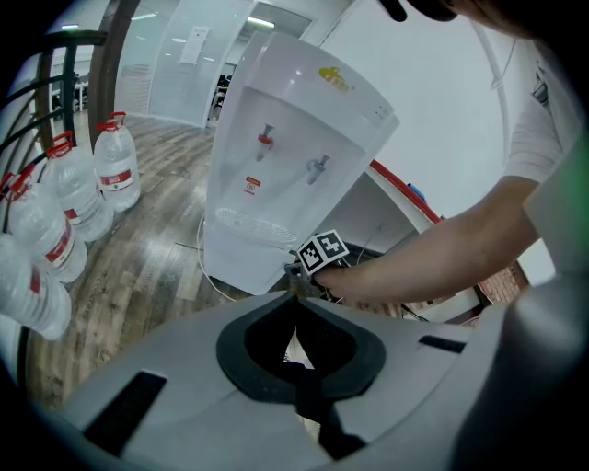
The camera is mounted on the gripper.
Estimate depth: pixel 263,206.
~35.7 centimetres
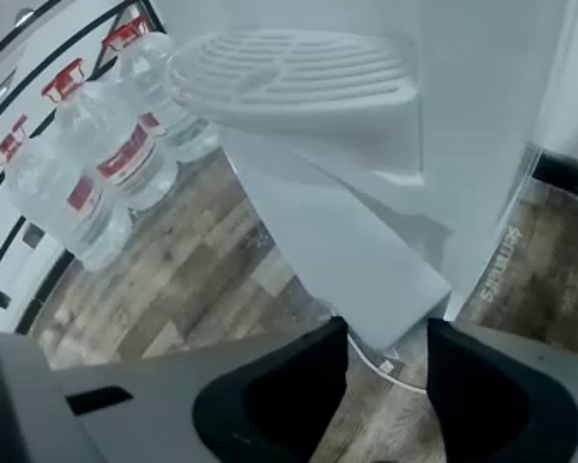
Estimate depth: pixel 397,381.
~38.1 centimetres
